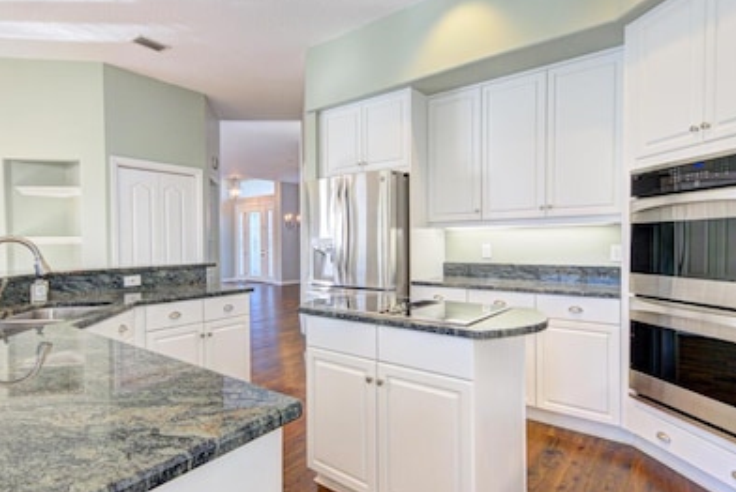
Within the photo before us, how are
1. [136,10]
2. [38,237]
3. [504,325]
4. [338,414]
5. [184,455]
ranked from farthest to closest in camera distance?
[38,237]
[136,10]
[338,414]
[504,325]
[184,455]

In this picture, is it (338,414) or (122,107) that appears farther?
(122,107)

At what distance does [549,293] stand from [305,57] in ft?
8.68

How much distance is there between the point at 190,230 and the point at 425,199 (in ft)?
8.10

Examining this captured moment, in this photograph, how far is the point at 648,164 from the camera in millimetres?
2360

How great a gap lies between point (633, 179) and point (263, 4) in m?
2.42

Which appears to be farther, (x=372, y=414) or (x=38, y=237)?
(x=38, y=237)

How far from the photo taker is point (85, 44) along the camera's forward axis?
10.5 ft

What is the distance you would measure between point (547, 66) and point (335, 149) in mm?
1613

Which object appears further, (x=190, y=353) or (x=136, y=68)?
(x=136, y=68)

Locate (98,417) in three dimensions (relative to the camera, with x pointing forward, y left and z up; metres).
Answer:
(0.78, 0.50, -0.31)

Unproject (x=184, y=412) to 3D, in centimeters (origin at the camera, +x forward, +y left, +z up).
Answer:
(82, 35, -31)

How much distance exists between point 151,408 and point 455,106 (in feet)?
9.91

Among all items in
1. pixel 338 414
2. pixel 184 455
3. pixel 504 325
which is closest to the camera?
pixel 184 455

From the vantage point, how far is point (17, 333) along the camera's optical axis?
4.97 ft

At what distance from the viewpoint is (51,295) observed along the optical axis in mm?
2608

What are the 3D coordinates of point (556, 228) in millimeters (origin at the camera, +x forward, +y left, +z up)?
(3244, -1292, 130)

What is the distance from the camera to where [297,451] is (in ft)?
8.18

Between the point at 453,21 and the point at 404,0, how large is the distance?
0.37 metres

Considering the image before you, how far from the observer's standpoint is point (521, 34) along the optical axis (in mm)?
2630

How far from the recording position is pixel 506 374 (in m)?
1.81

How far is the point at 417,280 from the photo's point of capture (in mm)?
3354

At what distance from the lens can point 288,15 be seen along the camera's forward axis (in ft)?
9.88
